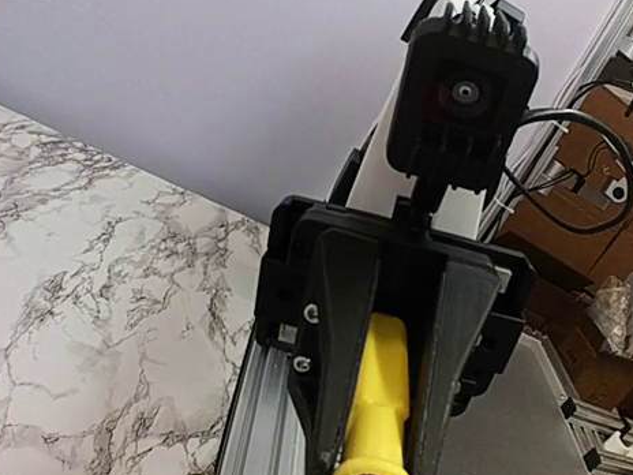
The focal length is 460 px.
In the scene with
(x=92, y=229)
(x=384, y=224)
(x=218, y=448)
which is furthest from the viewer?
(x=92, y=229)

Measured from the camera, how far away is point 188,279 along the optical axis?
0.530 m

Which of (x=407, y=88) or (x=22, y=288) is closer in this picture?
(x=407, y=88)

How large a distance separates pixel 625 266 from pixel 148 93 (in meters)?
2.369

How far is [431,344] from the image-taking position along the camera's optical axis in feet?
0.396

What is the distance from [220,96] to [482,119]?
625 millimetres

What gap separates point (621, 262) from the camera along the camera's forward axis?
204.8 cm

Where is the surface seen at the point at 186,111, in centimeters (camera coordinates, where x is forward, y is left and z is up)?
(70.1, 20.9, 20.1)

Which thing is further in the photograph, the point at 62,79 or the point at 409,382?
the point at 62,79

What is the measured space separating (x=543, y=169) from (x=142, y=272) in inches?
24.02

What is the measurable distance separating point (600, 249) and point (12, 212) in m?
2.371

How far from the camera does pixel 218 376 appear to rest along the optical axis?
0.424 meters

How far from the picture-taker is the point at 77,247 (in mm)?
483

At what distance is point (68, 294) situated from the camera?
42.0 cm

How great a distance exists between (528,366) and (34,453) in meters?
0.727

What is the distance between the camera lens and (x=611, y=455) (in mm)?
534

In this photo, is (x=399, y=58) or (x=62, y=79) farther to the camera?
(x=62, y=79)

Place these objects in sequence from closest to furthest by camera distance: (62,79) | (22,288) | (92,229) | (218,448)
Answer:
1. (218,448)
2. (22,288)
3. (92,229)
4. (62,79)

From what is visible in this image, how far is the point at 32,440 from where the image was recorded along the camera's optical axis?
10.93 inches

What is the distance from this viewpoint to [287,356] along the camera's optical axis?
0.491 m

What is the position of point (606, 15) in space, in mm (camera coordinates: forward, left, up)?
(574, -448, 363)

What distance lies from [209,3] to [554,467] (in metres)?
0.824

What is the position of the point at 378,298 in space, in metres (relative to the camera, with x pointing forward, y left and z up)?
(0.158, -0.022, -0.021)
